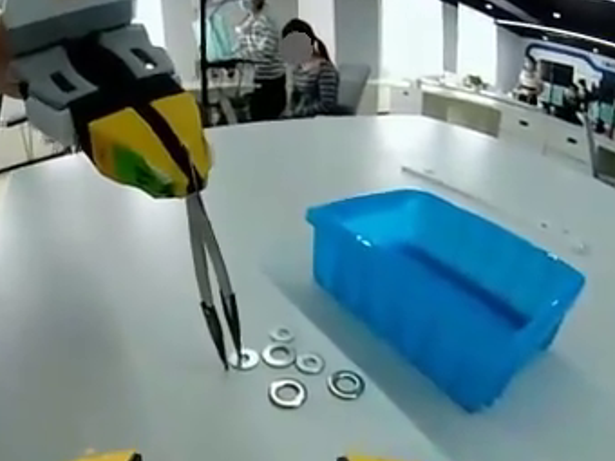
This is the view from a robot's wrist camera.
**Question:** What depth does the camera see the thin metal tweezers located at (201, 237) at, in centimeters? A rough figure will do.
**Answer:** 15 cm

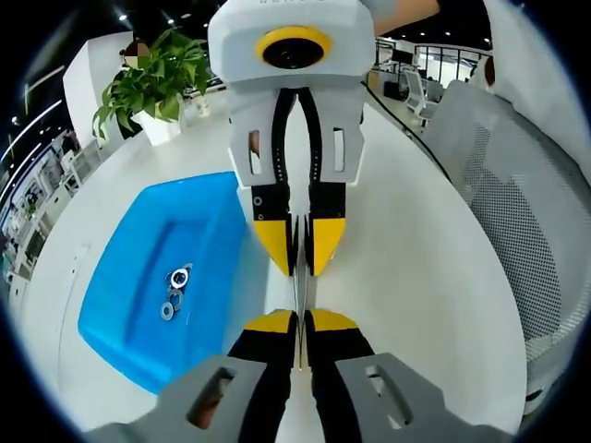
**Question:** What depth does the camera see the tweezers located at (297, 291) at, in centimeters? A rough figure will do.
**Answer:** 13 cm

